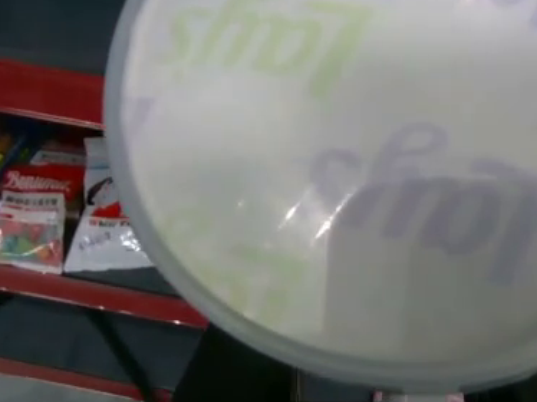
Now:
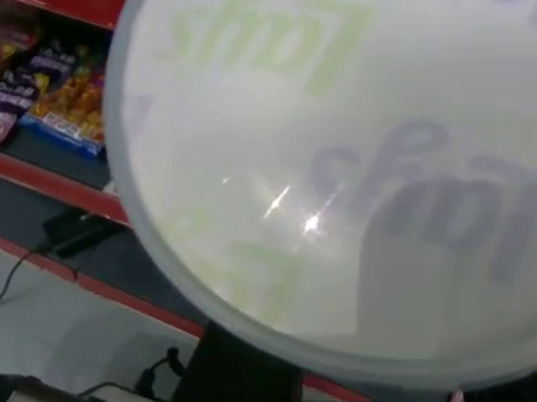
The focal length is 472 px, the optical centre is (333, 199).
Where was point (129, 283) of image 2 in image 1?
[27, 352]
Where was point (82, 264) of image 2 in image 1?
out of view
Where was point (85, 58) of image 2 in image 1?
out of view
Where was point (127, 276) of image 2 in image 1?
[23, 345]
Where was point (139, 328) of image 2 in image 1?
[46, 397]
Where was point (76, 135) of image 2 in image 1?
out of view
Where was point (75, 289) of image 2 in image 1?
out of view
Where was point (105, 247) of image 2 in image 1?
out of view
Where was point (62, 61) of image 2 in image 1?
out of view
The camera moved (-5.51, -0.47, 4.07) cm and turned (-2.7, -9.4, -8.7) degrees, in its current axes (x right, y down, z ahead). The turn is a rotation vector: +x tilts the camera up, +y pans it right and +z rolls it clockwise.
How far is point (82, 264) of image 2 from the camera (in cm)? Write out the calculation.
In image 1: out of view, so can't triangulate
Depth ≈ 109.4 cm
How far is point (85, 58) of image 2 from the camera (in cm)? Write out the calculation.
In image 1: out of view, so can't triangulate
Depth ≈ 84.3 cm
